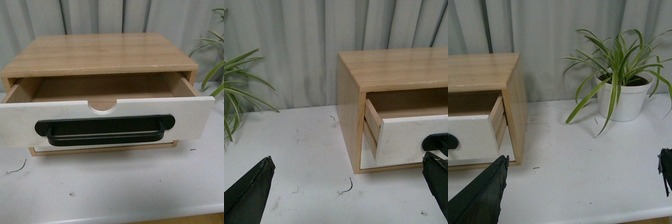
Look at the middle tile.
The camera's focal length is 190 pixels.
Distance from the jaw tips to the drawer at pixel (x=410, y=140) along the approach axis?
4.8 in along the approach axis.
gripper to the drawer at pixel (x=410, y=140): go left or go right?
Easy: right.
